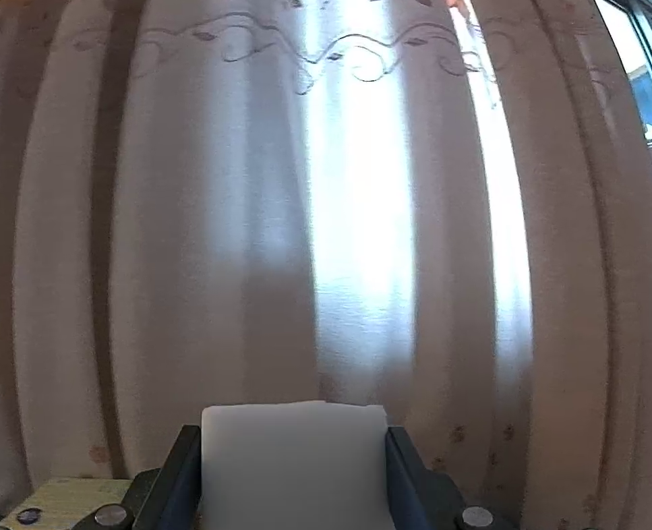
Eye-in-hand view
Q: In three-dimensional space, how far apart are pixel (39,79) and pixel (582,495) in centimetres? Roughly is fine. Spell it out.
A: sixty-nine centimetres
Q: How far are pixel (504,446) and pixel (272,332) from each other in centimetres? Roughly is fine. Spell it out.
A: twenty-nine centimetres
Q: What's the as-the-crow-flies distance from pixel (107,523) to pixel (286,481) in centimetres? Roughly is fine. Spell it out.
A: four centimetres
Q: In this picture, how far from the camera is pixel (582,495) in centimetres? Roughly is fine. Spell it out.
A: twenty-seven centimetres
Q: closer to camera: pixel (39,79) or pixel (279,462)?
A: pixel (279,462)
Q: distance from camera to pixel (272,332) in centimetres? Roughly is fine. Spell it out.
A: thirty-five centimetres
